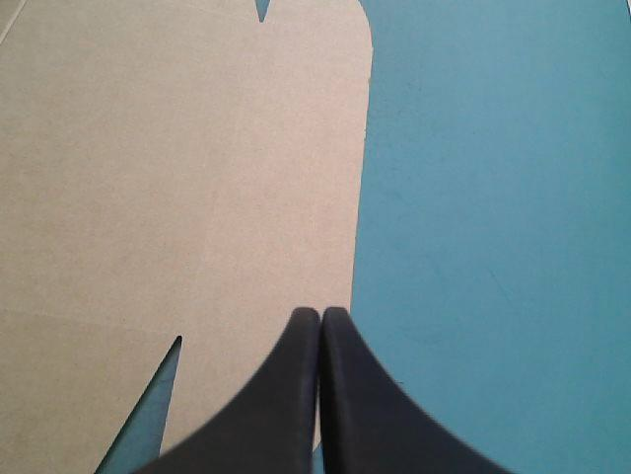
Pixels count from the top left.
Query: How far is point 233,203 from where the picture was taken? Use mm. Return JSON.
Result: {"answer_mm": 339}
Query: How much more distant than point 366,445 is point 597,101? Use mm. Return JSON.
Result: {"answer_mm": 387}
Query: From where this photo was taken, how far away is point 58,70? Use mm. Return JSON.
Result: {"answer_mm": 364}
